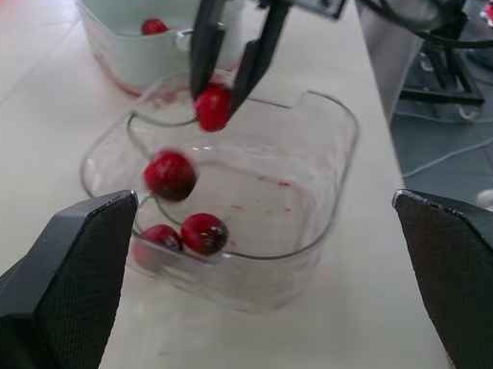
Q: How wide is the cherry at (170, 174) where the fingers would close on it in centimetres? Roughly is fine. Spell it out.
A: Three centimetres.
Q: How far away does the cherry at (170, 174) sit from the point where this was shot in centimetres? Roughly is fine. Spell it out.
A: Twenty-three centimetres.
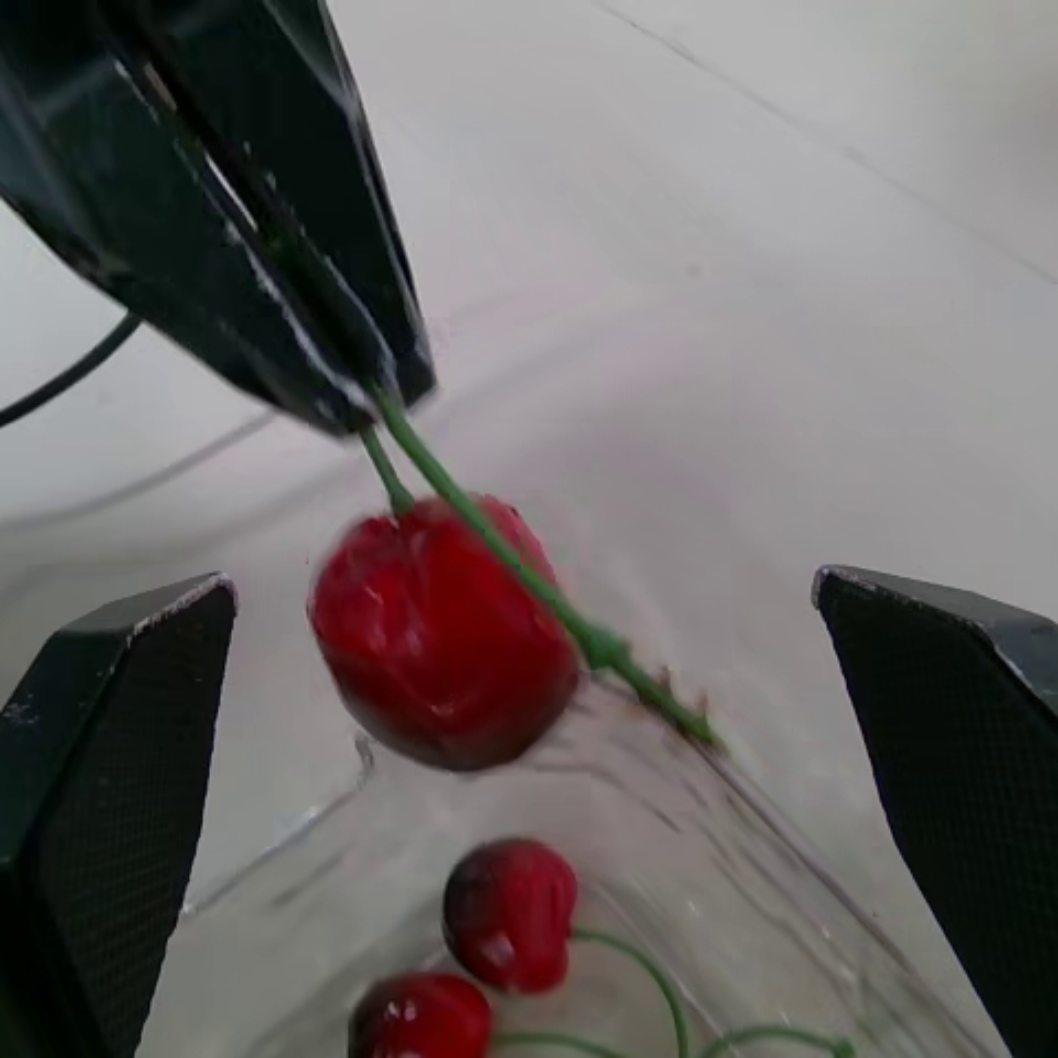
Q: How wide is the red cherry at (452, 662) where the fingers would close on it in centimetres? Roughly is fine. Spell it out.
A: Three centimetres.
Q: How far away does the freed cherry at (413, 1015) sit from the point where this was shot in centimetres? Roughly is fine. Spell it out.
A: Eighteen centimetres.
